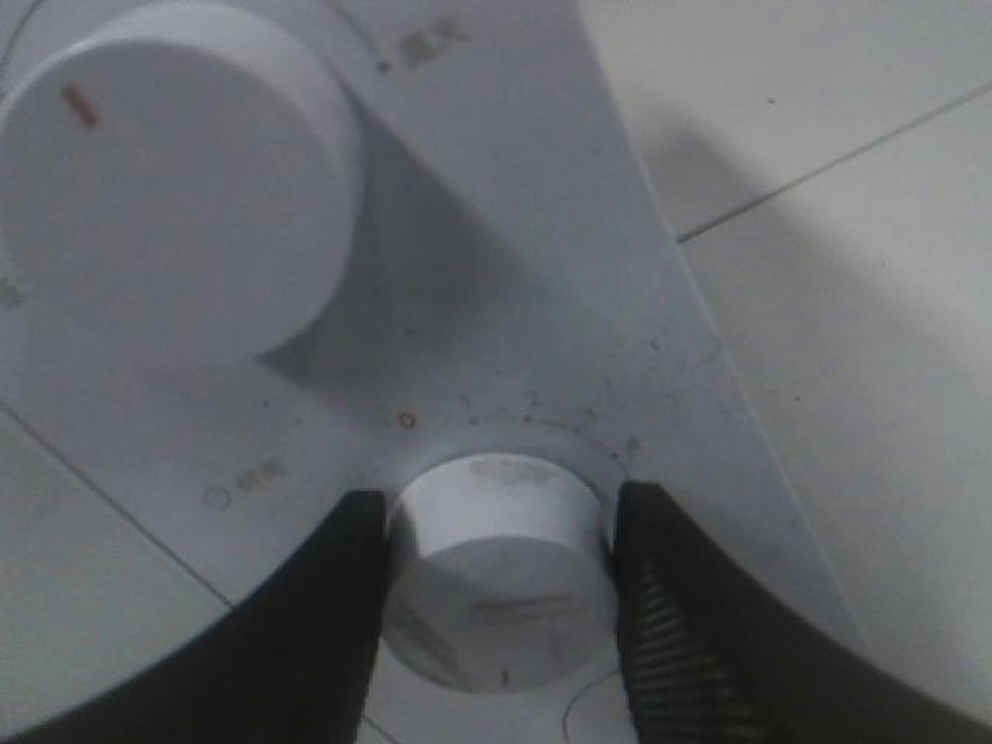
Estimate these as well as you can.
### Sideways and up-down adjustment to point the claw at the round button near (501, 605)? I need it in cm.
Right by 0.0 cm, then down by 0.3 cm

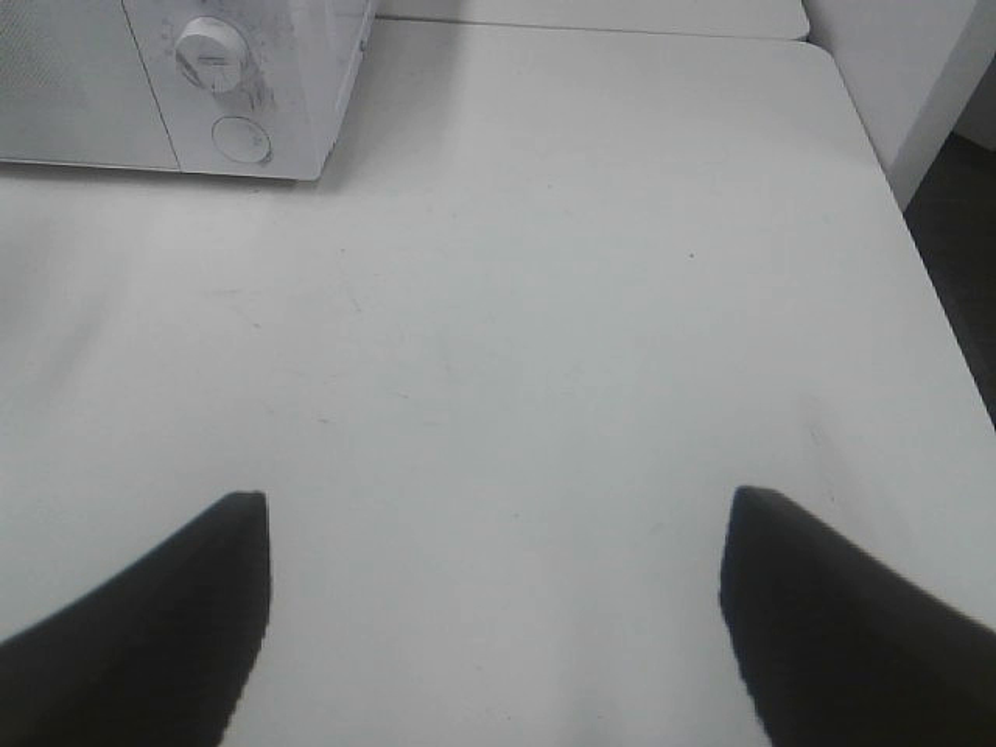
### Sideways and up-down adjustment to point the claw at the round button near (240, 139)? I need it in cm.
Left by 15.5 cm, then up by 1.6 cm

